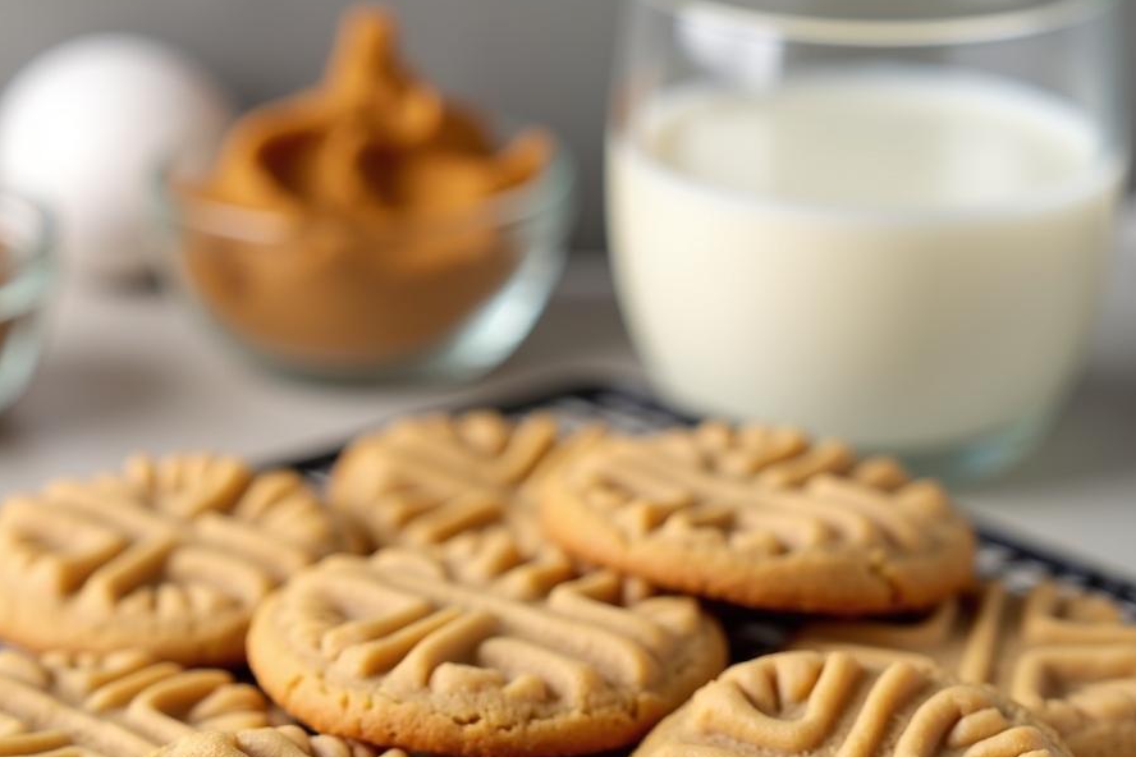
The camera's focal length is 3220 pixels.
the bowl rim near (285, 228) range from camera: 59.3cm.
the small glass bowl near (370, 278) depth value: 59.6cm.
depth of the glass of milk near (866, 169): 56.2cm.
